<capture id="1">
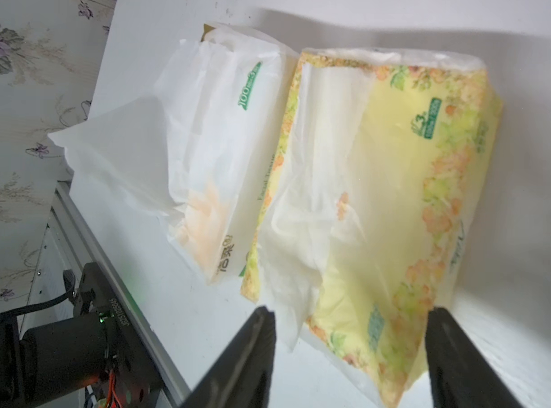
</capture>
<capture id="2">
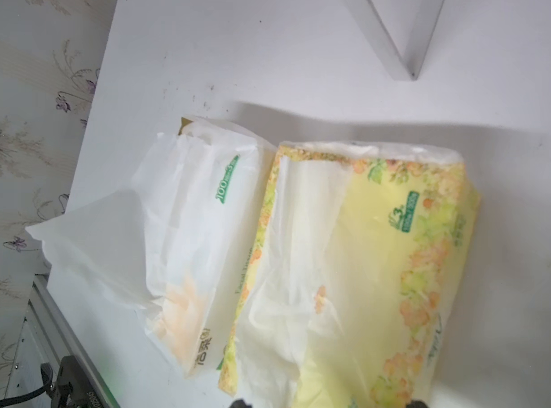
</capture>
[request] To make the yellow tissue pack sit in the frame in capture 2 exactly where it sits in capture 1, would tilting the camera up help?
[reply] No
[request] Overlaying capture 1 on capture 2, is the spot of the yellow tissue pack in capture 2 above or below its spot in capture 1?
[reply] Below
